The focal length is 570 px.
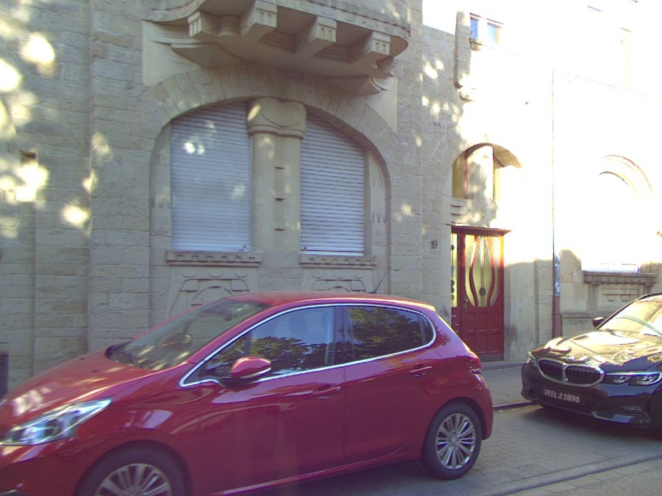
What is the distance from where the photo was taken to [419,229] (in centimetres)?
905

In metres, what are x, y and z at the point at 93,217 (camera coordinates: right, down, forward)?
(-2.63, -0.31, 6.40)

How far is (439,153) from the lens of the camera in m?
9.35

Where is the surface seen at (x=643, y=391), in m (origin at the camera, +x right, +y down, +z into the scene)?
(3.08, 1.36, 5.50)

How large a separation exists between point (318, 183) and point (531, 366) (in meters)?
3.74

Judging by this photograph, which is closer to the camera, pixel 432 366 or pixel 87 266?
pixel 432 366

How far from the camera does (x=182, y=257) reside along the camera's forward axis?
697 cm

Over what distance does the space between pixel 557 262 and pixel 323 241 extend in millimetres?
5037

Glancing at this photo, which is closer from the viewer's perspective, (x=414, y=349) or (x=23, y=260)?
(x=414, y=349)

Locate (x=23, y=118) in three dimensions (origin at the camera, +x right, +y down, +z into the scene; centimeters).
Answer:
(-339, -137, 646)

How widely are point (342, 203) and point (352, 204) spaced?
0.61 feet

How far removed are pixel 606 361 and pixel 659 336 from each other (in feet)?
2.75

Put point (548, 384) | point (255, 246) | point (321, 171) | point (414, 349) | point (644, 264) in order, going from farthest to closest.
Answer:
1. point (644, 264)
2. point (321, 171)
3. point (255, 246)
4. point (548, 384)
5. point (414, 349)

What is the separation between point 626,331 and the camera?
22.2 ft

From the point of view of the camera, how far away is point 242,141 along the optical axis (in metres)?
7.63

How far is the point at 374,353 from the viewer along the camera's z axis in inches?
168

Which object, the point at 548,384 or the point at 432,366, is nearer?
the point at 432,366

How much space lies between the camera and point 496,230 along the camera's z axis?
10.5m

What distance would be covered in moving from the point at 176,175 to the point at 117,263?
1350mm

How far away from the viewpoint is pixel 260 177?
754cm

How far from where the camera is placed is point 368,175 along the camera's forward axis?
8.43m

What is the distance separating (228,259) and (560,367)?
413 centimetres

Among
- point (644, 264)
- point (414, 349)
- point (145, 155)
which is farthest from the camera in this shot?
point (644, 264)
